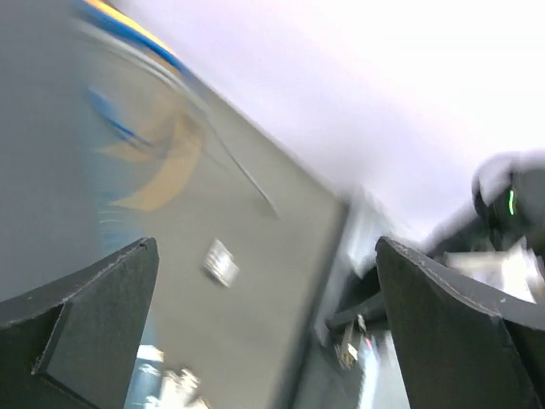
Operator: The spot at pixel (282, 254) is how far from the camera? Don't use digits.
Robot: Twenty-seven inches.
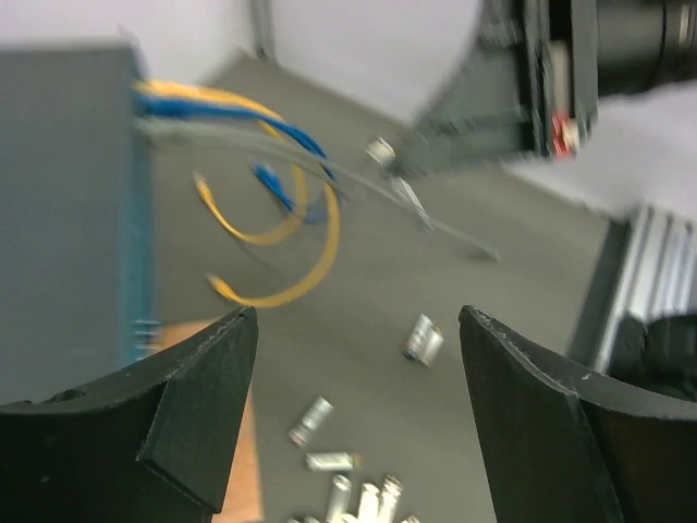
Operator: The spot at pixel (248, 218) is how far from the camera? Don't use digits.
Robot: Twenty-four inches.
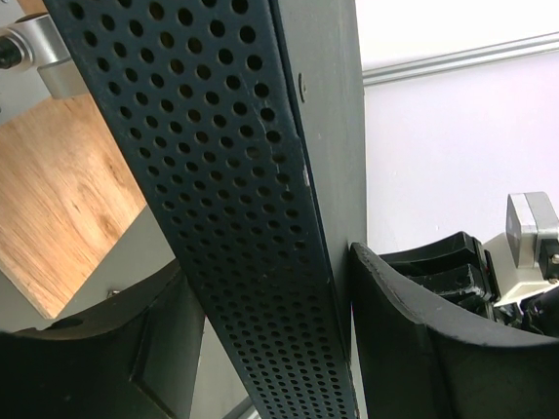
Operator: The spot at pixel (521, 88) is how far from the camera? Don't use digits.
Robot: Thirty-two inches.
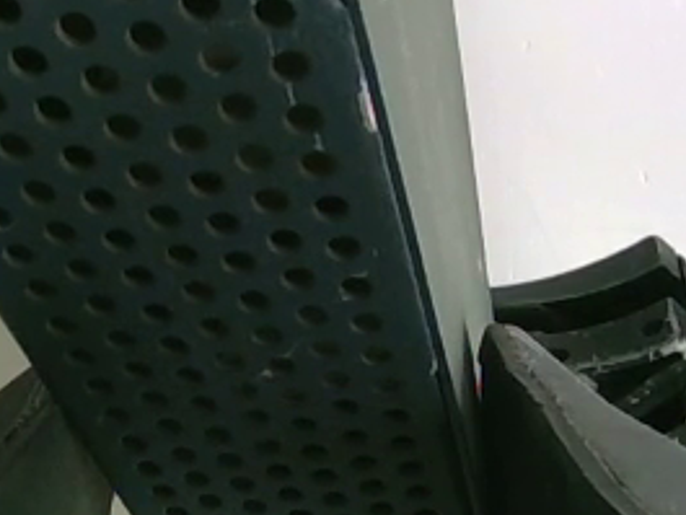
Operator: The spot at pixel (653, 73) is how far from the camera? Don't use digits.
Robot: Thirty-five inches.
